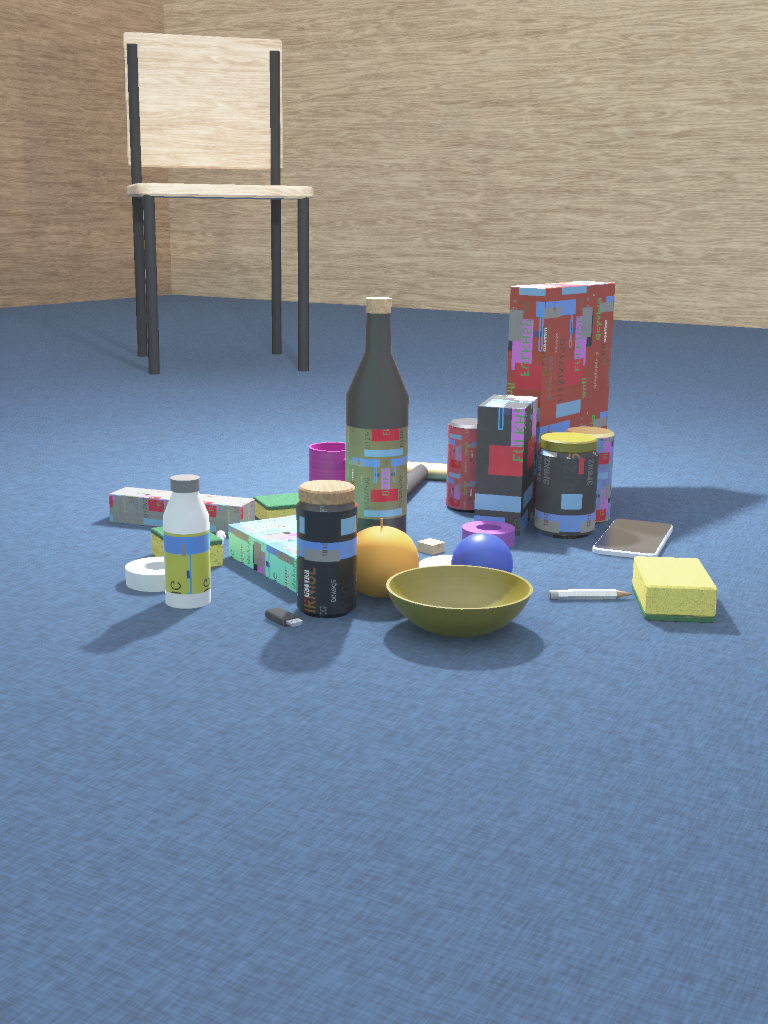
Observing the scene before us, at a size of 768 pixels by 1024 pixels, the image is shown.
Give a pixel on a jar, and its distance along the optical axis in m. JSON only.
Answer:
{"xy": [566, 485], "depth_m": 1.506}

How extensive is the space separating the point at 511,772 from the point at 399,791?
0.089 meters

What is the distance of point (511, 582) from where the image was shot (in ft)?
4.025

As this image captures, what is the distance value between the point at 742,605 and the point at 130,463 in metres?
1.050

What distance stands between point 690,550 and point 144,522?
69.5cm

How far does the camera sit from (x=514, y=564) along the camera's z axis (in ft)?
4.640

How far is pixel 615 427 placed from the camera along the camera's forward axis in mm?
2337

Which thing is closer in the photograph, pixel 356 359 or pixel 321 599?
pixel 321 599

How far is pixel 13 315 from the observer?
456.6cm

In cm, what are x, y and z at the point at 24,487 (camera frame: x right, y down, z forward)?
(-52.9, -3.6, 176.8)

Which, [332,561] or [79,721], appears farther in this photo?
[332,561]

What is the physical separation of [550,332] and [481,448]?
0.646 feet

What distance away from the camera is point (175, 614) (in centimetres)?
122.3

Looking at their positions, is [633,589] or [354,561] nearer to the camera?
[354,561]

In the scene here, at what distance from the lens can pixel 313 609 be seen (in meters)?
1.212

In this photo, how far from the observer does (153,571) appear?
1.302m

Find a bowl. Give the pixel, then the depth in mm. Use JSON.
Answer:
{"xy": [459, 594], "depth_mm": 1248}

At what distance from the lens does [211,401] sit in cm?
258.5

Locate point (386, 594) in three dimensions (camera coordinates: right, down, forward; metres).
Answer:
(0.003, 0.087, 1.265)
